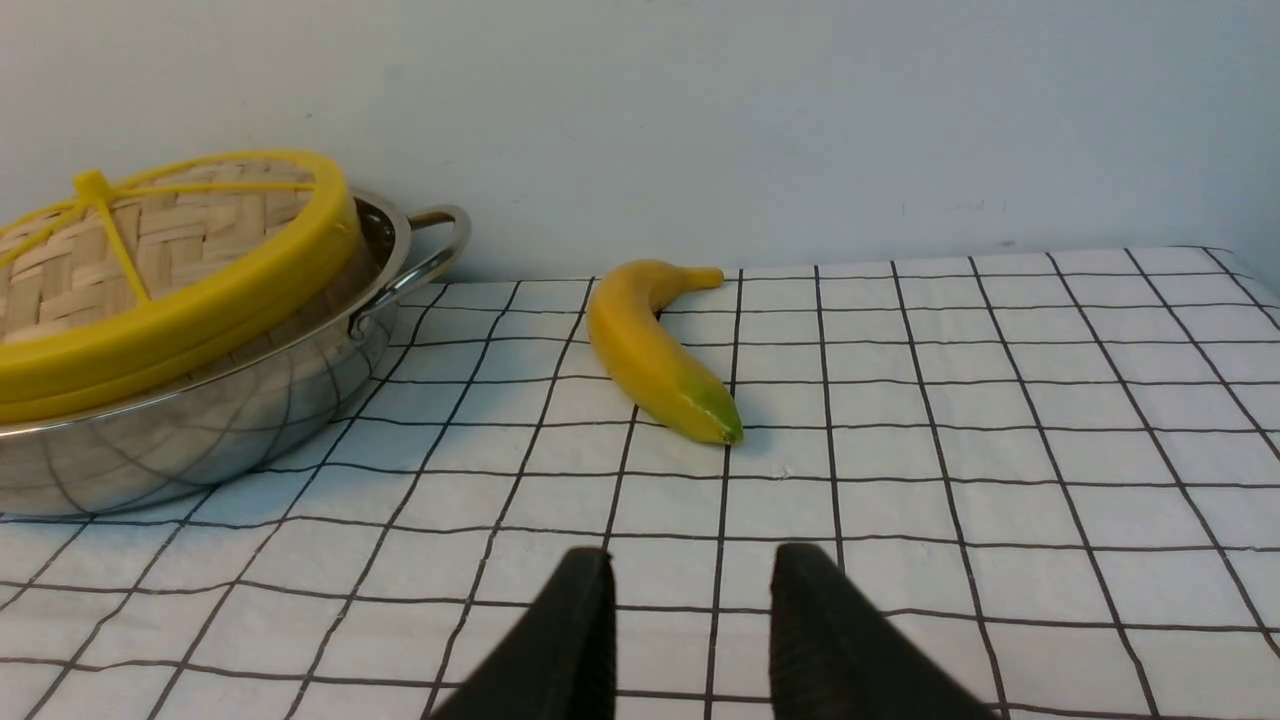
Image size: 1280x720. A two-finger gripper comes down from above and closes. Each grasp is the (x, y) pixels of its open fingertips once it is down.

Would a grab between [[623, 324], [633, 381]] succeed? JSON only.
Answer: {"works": false, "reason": "too_narrow"}

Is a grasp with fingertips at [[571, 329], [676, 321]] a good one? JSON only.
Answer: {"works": true}

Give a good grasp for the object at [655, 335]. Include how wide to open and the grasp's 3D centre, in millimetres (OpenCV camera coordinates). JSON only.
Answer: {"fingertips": [[566, 367], [690, 344]], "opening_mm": 69, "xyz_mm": [-16, -11, 496]}

